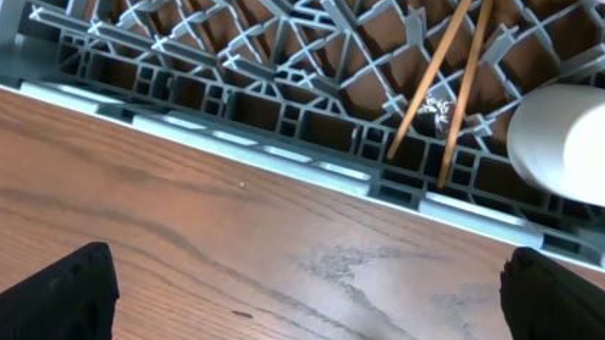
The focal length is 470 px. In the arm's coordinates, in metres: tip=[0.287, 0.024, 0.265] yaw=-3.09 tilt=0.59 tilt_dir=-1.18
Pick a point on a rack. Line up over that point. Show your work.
Rack: pixel (134, 91)
Going straight down, the gripper lands at: (374, 194)
Gap right in the picture ≈ -0.214 m
Gap up in the picture ≈ 0.073 m
Picture right, in the arm's axes = (cos(yaw), sin(yaw)) = (cos(-3.09), sin(-3.09)) = (-0.999, -0.052)
Picture up, in the arm's axes = (-sin(yaw), cos(yaw)) = (0.052, -0.999)
Move = gap right · picture right + gap up · picture up = -0.214 · (-0.999, -0.052) + 0.073 · (0.052, -0.999) = (0.218, -0.062) m
Target = tip + move = (0.287, 0.024) + (0.218, -0.062) = (0.505, -0.038) m
Length of the move = √(0.218² + (-0.062)²) = 0.227 m
Lined up already (within 0.02 m)? 0.227 ≥ 0.02, so no
